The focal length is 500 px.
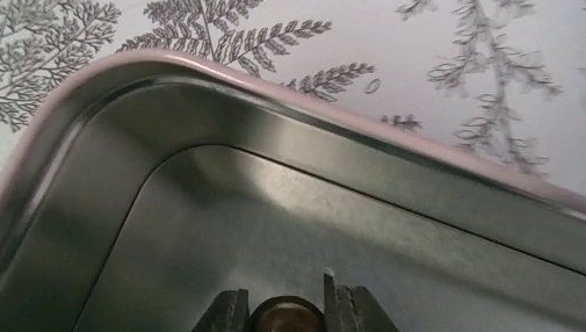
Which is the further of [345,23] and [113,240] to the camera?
[345,23]

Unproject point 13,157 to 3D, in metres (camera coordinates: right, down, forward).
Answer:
(-0.042, -0.001, 0.074)

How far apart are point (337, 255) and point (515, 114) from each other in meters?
0.062

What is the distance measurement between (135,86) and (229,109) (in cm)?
2.1

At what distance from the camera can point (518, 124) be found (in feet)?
0.441

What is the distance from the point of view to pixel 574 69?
0.138m

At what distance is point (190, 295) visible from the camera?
0.404 feet

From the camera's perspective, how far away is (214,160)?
0.130 meters

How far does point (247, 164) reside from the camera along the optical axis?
0.130m

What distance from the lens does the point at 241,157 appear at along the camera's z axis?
13.1 centimetres

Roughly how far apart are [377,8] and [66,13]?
0.093m

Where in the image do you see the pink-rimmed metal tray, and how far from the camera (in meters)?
[139,159], 0.116 meters

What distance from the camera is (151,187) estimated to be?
128 millimetres

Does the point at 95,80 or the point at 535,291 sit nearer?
the point at 95,80

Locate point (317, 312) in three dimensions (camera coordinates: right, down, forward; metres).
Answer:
(0.004, 0.026, 0.090)

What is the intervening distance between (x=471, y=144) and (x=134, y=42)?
0.326ft

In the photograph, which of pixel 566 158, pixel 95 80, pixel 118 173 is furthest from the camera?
pixel 566 158

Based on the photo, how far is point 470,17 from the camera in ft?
0.469
